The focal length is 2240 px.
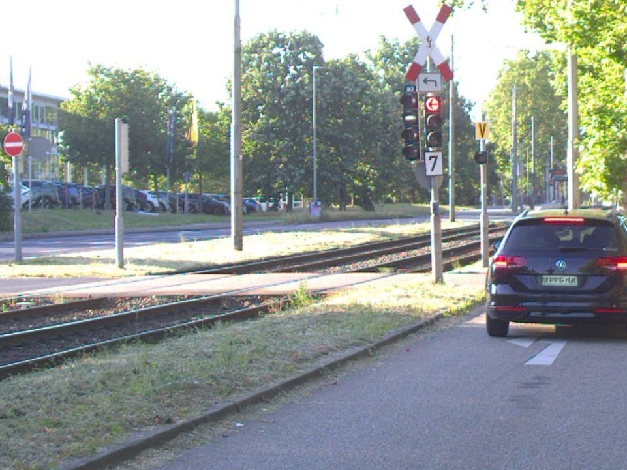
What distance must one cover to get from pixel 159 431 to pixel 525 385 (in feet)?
18.2

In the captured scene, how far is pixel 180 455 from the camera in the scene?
1335 cm

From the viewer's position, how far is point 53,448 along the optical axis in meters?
12.4

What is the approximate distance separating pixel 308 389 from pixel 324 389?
0.42 m

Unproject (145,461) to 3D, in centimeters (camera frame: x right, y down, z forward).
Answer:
(-95, 128, 1271)

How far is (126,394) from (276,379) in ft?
7.13

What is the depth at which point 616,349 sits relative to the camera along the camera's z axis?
76.2 ft

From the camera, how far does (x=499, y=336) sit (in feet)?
82.7

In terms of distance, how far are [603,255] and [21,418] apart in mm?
11353

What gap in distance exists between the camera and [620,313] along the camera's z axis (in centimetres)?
2424

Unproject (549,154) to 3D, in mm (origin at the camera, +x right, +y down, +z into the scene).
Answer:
(5030, -1720, 47576)

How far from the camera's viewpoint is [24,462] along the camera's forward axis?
38.9 ft

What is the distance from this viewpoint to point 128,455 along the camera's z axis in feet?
41.7

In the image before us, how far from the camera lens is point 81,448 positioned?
1267 centimetres

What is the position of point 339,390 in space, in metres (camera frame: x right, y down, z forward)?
(0.21, 1.26, 18.26)

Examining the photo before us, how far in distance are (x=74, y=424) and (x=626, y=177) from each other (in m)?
47.3

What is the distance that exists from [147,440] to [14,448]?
136cm

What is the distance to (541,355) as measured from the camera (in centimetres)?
2240
